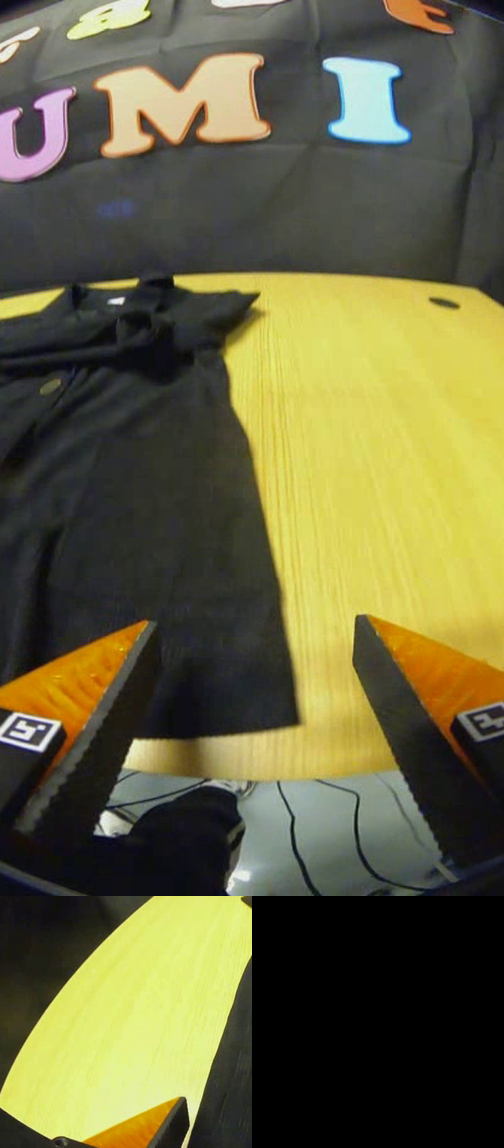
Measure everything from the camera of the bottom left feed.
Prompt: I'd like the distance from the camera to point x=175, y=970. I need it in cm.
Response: 29.2 cm

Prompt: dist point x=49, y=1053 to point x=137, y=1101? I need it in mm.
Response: 139 mm

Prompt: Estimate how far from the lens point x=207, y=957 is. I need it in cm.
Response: 28.4 cm

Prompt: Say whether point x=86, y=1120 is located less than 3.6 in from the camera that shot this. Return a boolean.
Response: false

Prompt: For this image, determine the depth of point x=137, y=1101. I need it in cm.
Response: 19.9 cm

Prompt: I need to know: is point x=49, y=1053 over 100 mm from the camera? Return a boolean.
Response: true

